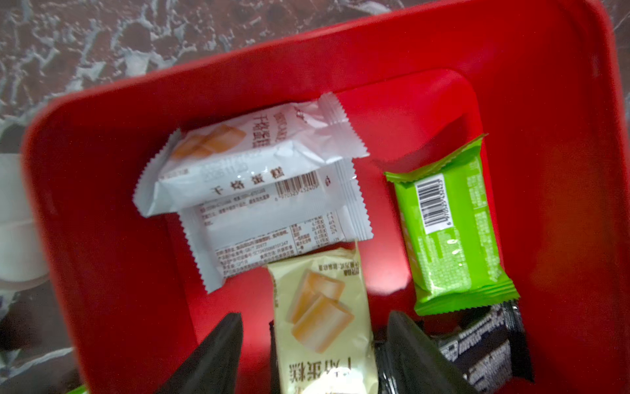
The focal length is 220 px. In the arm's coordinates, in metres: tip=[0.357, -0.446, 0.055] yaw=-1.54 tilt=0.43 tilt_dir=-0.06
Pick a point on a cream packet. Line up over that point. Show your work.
Cream packet: at (327, 361)
Where the gripper would land: (313, 311)
Offset right in the picture ≈ 0.006 m
Offset up in the picture ≈ -0.020 m
Picture right, in the arm's axes = (cos(yaw), sin(yaw)) = (cos(-1.54), sin(-1.54)) = (0.031, -1.000)
Picture up, in the arm's axes = (-sin(yaw), cos(yaw)) = (1.000, 0.031)
Move = offset right · picture right + offset up · picture up = 0.006 · (0.031, -1.000) + (-0.020) · (1.000, 0.031) = (-0.020, -0.007) m
Goal = tip + move = (0.357, -0.446) + (-0.020, -0.007) = (0.337, -0.453) m
Distance to move = √((-0.020)² + (-0.007)²) = 0.021 m
Lined up before moving (within 0.02 m)? 0.021 ≥ 0.02, so no
